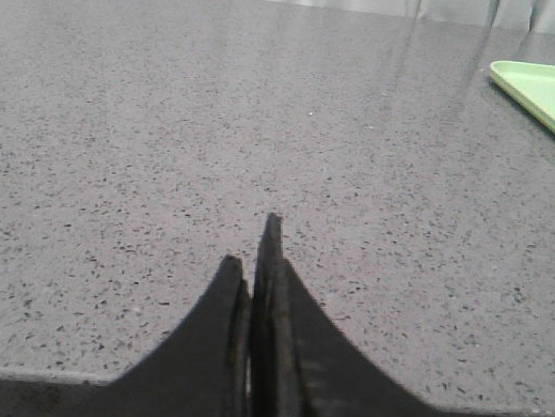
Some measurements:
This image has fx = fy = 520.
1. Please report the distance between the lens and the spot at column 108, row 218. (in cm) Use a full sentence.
The estimated depth of the spot at column 108, row 218 from the camera is 24.4 cm.
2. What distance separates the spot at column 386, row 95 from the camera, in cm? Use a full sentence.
The distance from the camera to the spot at column 386, row 95 is 44.0 cm.
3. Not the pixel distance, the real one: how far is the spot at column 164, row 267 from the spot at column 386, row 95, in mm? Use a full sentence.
Measured point to point, the spot at column 164, row 267 and the spot at column 386, row 95 are 286 mm apart.
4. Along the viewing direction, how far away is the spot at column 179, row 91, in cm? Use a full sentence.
Along the camera's viewing axis, the spot at column 179, row 91 is 38.8 cm out.
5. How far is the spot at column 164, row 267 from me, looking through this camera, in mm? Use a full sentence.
The distance between the lens and the spot at column 164, row 267 is 221 mm.
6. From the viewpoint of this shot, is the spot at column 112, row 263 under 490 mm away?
yes
